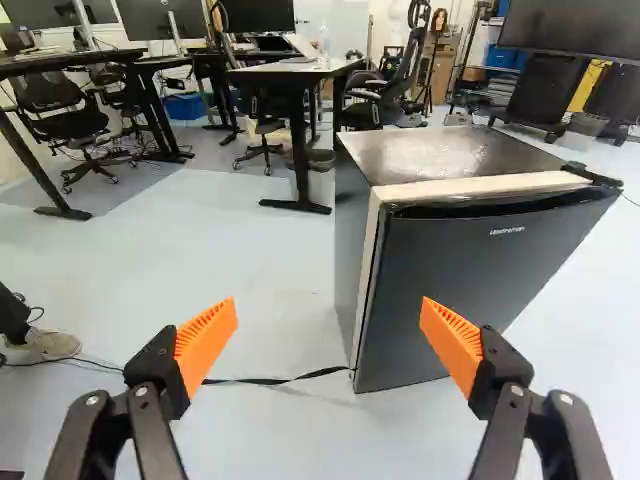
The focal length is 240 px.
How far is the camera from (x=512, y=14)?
299.3cm

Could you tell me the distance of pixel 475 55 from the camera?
3.86 m

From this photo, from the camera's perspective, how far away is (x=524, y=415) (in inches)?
3.70

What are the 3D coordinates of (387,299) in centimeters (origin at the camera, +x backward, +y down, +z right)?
(-51.8, 10.6, 12.4)

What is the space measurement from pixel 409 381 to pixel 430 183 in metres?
0.75

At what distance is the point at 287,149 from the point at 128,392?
2.94m

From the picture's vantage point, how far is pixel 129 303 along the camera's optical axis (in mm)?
1179

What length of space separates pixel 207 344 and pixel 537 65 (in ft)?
15.29

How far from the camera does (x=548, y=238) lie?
47.1 cm

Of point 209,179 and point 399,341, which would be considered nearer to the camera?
point 399,341

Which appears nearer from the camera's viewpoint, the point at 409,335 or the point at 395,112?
the point at 409,335

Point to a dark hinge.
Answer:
(592, 175)

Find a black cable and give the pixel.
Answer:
(271,380)

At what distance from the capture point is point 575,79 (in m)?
2.77

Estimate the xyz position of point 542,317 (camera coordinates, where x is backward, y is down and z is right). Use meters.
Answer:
(-1.102, 0.312, 0.992)

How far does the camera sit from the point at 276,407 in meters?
0.84

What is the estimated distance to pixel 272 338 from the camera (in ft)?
3.39

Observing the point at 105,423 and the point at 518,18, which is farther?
the point at 518,18

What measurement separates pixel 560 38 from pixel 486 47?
1.22 m
